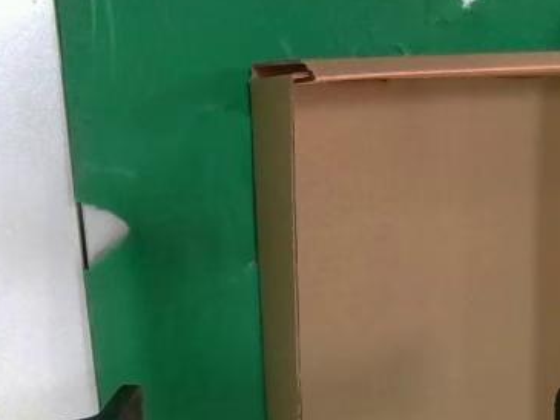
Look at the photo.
Has the spot at pixel column 149, row 370 got more than 0.1 metres of space between it and the camera?
yes
the spot at pixel column 157, row 105 vs the spot at pixel column 418, row 115, which is further away
spot at pixel column 418, row 115
please estimate depth for the spot at pixel column 97, row 46
Give it in m.
0.219
The spot at pixel column 258, row 132 — depth in m?
0.233
Can you tell if the spot at pixel column 209, row 212 is more than 0.4 metres away from the camera?
no
Estimate the distance between the camera and the spot at pixel column 46, row 256. Give it in m.
0.230
